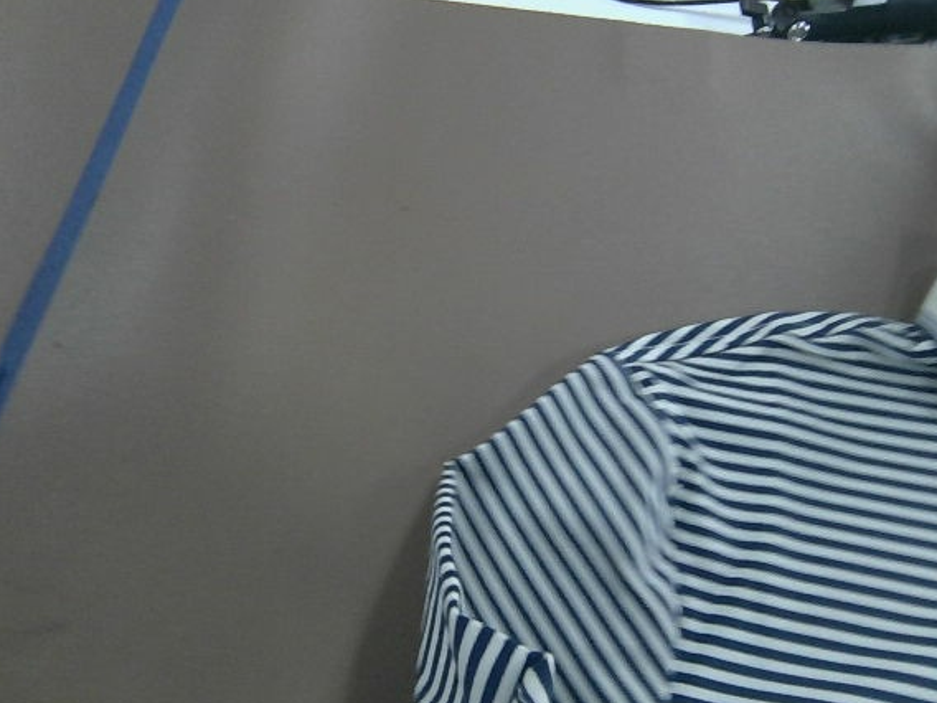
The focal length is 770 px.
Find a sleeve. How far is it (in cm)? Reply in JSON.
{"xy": [553, 609], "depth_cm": 22.7}
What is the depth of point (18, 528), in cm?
23.7
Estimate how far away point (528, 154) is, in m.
0.311
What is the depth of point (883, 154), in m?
0.319
